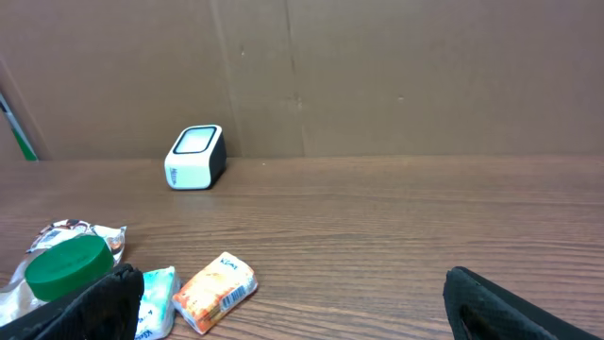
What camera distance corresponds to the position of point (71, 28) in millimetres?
681

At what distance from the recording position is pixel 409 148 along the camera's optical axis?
1.957 feet

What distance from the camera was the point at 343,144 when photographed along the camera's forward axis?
24.69 inches

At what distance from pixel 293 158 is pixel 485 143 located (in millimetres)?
369

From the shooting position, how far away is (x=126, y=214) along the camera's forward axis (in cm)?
51.9

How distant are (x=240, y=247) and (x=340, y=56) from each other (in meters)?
0.38

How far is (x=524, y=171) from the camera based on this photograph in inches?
19.44

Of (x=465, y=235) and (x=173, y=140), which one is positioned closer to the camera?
(x=465, y=235)

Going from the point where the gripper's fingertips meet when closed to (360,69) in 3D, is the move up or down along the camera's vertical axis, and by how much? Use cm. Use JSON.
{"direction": "up", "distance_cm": 21.5}

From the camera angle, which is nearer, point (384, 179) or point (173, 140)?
point (384, 179)

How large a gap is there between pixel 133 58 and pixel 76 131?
1.013ft

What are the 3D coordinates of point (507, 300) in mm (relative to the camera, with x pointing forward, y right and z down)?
(69, 47, 30)

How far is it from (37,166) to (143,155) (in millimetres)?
304

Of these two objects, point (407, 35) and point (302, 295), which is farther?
point (407, 35)

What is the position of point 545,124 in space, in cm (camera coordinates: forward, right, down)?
(52.1, 42.4, -7.6)

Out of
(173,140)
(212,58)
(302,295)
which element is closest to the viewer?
(302,295)

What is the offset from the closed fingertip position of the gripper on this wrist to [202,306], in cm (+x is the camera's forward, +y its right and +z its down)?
(19.5, -9.2, 9.6)

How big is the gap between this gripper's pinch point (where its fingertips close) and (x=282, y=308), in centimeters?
24.0

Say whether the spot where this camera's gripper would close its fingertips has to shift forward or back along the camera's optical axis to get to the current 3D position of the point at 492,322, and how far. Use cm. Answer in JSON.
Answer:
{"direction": "back", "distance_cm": 2.3}

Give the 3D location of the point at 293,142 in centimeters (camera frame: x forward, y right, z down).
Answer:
(65.1, -1.3, -5.6)

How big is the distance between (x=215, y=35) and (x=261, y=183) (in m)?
0.30

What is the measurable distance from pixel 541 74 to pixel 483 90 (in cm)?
8.3

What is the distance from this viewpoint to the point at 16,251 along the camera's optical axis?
457 millimetres

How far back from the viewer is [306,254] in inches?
14.84

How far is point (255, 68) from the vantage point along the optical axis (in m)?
0.60

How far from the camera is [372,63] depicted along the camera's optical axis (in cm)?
54.8

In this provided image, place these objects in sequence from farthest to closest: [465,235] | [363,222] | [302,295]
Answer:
[363,222], [465,235], [302,295]
